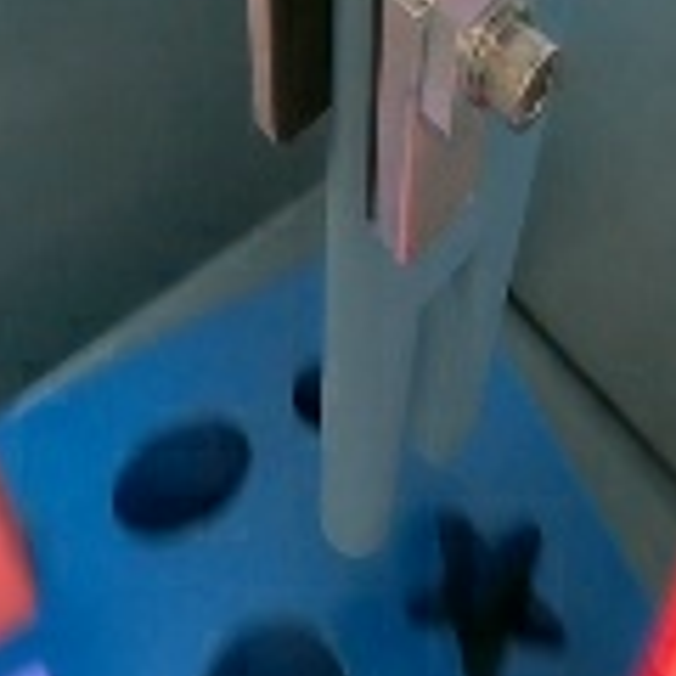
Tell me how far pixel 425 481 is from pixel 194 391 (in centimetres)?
8.0

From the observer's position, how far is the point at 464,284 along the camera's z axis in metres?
0.207

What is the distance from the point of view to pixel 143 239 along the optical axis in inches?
14.34

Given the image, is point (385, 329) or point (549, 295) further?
point (549, 295)

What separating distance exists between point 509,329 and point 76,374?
0.587 feet

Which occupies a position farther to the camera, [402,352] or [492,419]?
[492,419]

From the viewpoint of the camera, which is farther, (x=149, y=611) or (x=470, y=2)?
(x=149, y=611)

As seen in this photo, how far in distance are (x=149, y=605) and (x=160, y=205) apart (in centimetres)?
14.8

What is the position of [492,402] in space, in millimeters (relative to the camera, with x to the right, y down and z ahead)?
(50, 16, 287)

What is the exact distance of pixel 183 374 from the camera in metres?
0.296

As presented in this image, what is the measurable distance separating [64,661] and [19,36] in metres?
0.165

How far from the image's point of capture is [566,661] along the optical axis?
0.245 metres

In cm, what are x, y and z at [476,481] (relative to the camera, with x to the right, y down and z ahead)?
(4.3, 3.3, 27.3)

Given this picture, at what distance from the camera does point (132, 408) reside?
0.290m

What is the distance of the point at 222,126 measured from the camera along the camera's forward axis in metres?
0.369

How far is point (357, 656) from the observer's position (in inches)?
9.74

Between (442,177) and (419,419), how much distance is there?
0.361 feet

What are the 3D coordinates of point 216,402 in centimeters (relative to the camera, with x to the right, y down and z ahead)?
(-4.0, 1.6, 29.0)

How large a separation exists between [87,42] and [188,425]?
118 millimetres

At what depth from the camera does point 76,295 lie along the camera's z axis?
1.161ft

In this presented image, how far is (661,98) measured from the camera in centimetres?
33.0

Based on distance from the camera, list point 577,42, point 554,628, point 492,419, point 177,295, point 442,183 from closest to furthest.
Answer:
point 442,183 → point 554,628 → point 492,419 → point 577,42 → point 177,295

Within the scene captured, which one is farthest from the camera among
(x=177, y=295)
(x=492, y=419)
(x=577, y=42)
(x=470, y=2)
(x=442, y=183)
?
(x=177, y=295)
